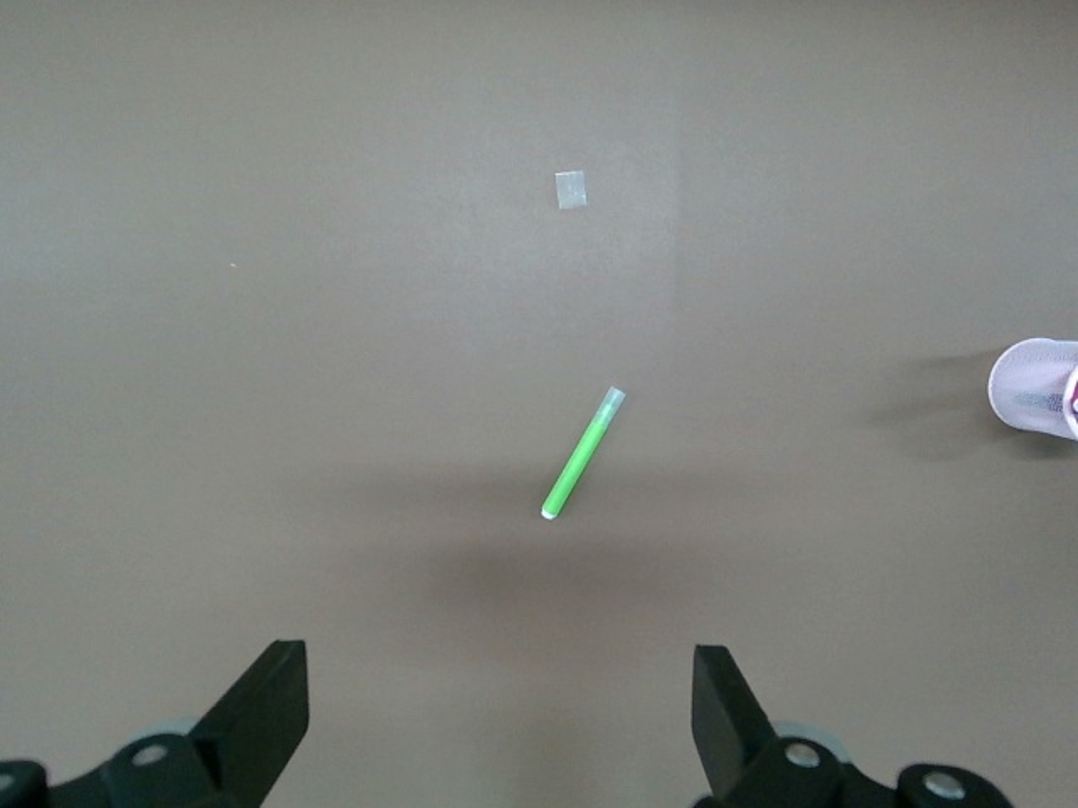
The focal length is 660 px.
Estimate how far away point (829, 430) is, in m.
0.582
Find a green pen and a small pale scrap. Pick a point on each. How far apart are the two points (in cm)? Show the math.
Green pen: pixel (593, 436), depth ≈ 57.8 cm
Small pale scrap: pixel (570, 180), depth ≈ 55.6 cm
Offset in the image plane ≈ 22.0 cm
Depth offset = 57.8 − 55.6 = 2.2 cm
Total distance = √(offset in the image plane² + depth offset²) = √(22.0² + 2.2²) = 22.1 cm
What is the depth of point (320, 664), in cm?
62.2
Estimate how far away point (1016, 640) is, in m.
0.606
